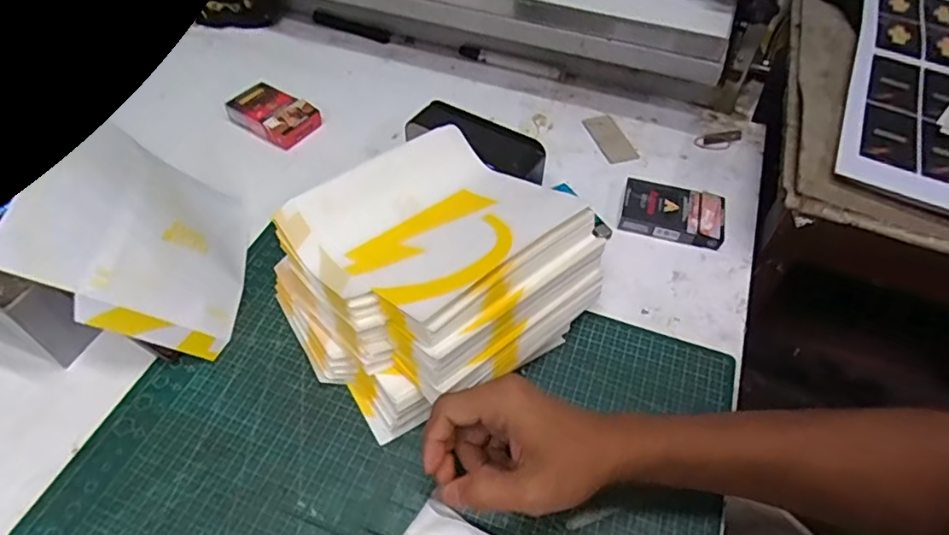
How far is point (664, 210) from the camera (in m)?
0.564
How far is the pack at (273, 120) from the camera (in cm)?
66.0
